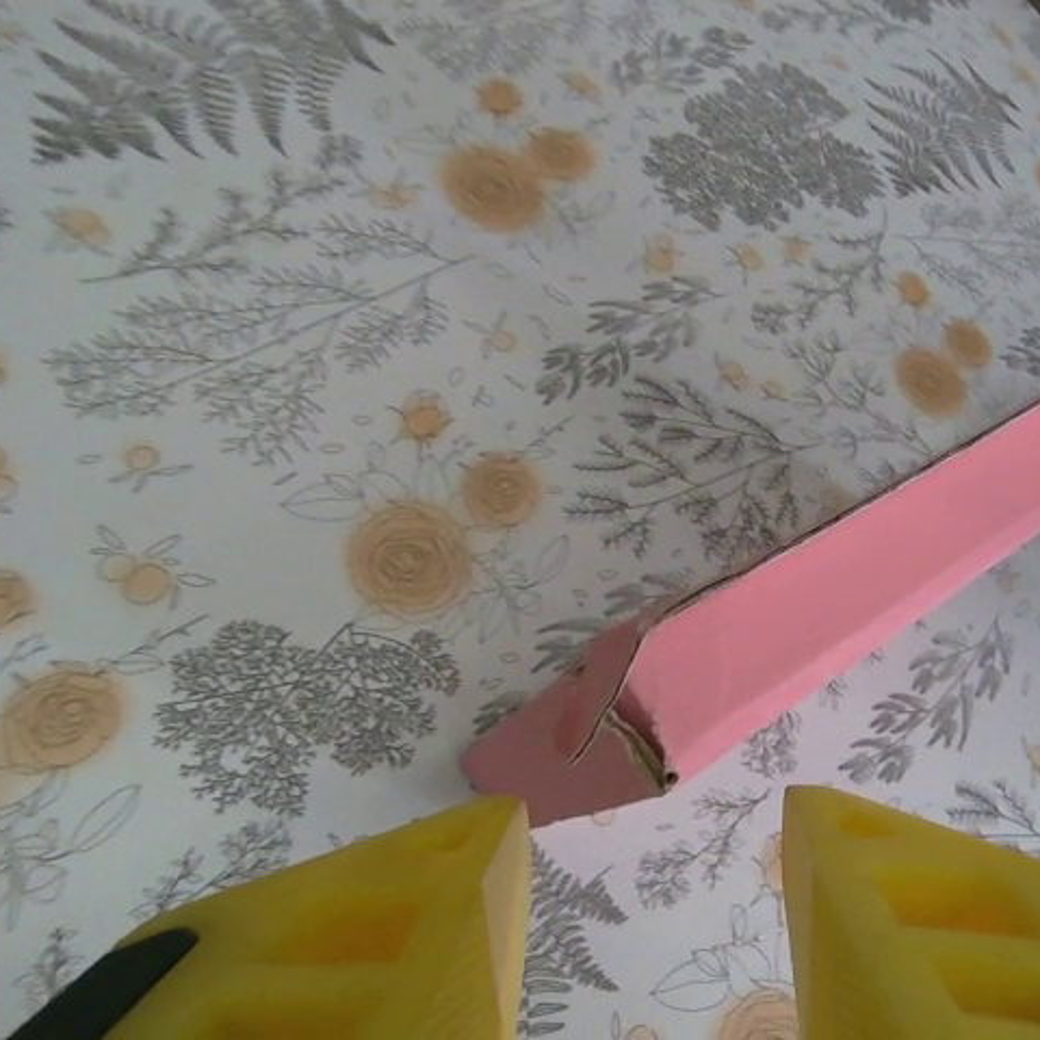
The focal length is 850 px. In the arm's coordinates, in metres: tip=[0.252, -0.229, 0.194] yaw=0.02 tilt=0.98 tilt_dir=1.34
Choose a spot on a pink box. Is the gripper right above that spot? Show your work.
Pink box: pixel (674, 683)
Spot straight below the gripper: (442, 910)
Gap right in the image ≈ 0.022 m
Gap up in the image ≈ 0.032 m
Image right, in the arm's axes = (cos(yaw), sin(yaw)) = (cos(0.02), sin(0.02)) = (1.000, 0.020)
Image up, in the arm's axes = (-sin(yaw), cos(yaw)) = (-0.020, 1.000)
Move = gap right * image right + gap up * image up = 0.022 * (1.000, 0.020) + 0.032 * (-0.020, 1.000) = (0.021, 0.032) m
Target = tip + move = (0.252, -0.229) + (0.021, 0.032) = (0.273, -0.197) m
Distance to move = sqrt(0.021^2 + 0.032^2) = 0.038 m
Lined up (within 0.02 m)? 0.038 >= 0.02, so no
